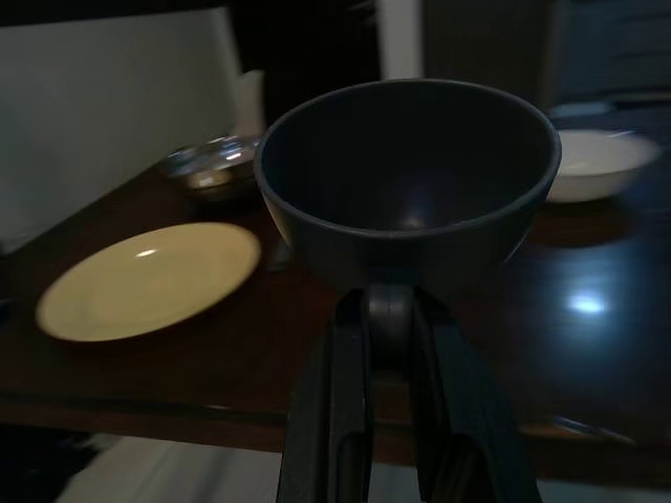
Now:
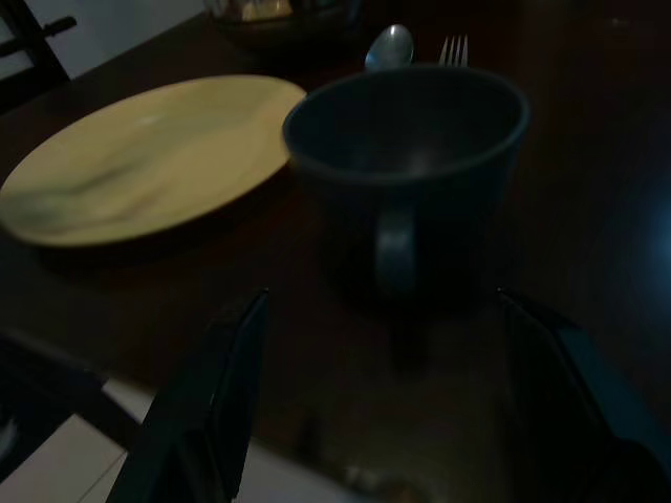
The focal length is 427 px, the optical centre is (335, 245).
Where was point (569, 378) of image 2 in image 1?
on the gripper
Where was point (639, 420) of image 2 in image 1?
on the gripper
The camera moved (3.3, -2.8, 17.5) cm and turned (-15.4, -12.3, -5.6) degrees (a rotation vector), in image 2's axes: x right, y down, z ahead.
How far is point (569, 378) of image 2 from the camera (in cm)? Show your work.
In image 1: it moves with the camera, so can't triangulate
Estimated depth ~ 7.3 cm
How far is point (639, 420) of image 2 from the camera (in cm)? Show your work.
In image 1: it moves with the camera, so can't triangulate
Estimated depth ~ 6.8 cm
